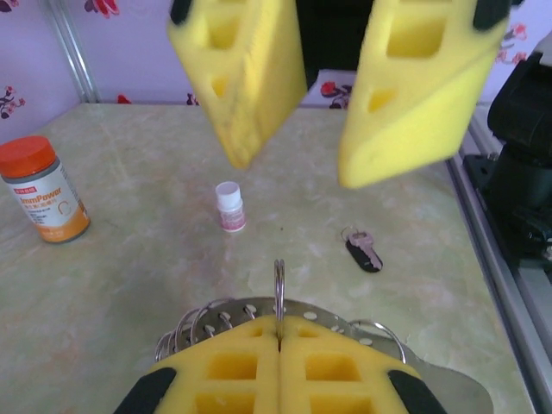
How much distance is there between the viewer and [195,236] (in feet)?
1.23

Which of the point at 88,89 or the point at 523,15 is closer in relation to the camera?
the point at 523,15

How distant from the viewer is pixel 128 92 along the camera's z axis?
0.76 metres

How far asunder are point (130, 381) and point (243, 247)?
15.7cm

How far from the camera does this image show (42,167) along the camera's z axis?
0.33 meters

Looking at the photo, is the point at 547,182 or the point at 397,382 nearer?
the point at 397,382

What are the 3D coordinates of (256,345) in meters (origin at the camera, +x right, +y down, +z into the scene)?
(-0.004, 0.030, 0.074)

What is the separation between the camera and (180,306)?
0.30 metres

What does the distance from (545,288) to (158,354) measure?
33.8 cm

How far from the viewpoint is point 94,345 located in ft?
0.91

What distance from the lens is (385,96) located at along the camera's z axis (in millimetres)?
67

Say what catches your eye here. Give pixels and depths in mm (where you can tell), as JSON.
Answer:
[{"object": "black key", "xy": [362, 250], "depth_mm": 341}, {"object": "keyring", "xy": [279, 280]}, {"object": "pill bottle", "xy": [43, 190], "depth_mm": 336}]

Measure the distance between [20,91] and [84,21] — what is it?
193 millimetres

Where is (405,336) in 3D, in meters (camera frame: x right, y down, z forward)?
(0.104, 0.104, 0.269)

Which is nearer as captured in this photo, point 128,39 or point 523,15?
point 523,15

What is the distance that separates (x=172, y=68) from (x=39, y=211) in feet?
1.54

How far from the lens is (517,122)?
312mm

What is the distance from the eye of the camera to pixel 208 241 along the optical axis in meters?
0.37
